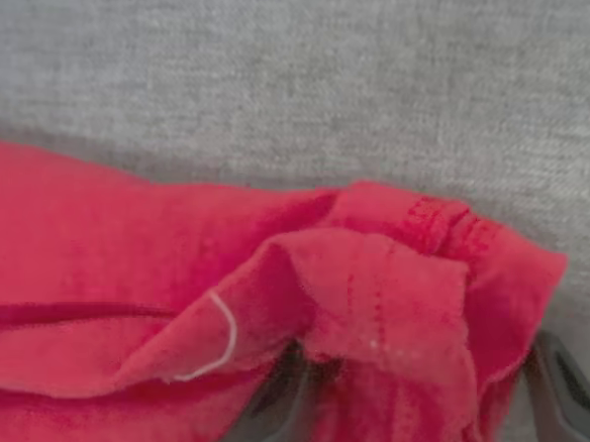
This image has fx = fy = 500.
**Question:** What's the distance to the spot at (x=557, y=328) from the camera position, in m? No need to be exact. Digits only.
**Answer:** 0.08

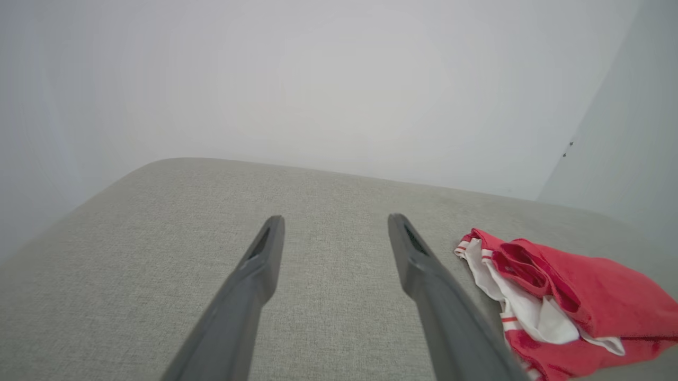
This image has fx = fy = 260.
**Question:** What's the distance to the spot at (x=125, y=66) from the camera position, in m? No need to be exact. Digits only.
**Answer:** 0.57

